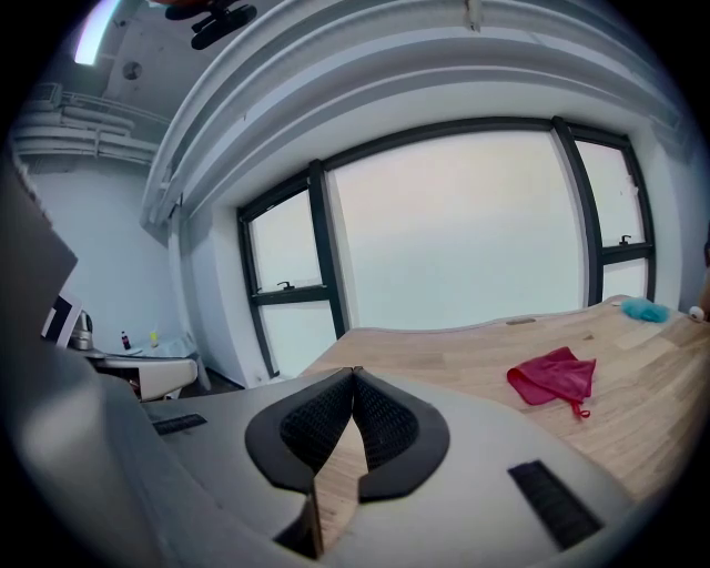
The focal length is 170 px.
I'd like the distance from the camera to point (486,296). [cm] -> Roughly 76.8 cm.
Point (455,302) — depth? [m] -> Roughly 0.839 m from the viewpoint.
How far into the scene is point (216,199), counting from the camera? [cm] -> Roughly 103.9 cm from the viewpoint.
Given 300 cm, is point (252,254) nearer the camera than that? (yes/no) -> yes
